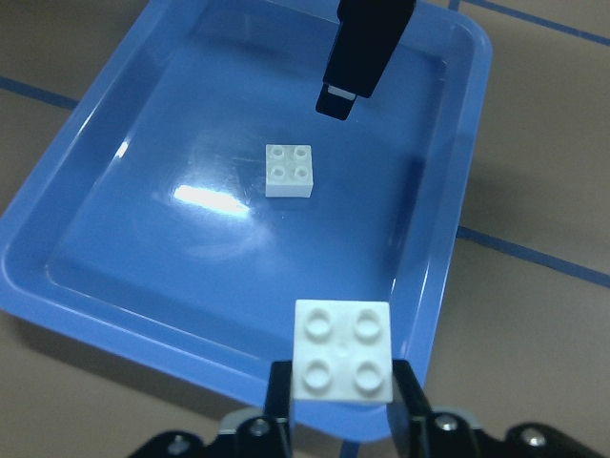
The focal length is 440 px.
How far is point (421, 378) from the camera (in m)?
0.248
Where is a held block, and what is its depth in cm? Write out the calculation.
Pixel: (343, 362)
Opposite edges: (341, 401), (343, 300)
Span in pixels = sqrt((343 - 341)^2 + (401 - 300)^2) = 101 px
Actual span ≈ 3.1 cm
Distance = focal length * actual span / span in pixels = 440 * 3.1 / 101 = 13.5 cm
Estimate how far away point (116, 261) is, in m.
0.288
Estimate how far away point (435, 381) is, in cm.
27.9
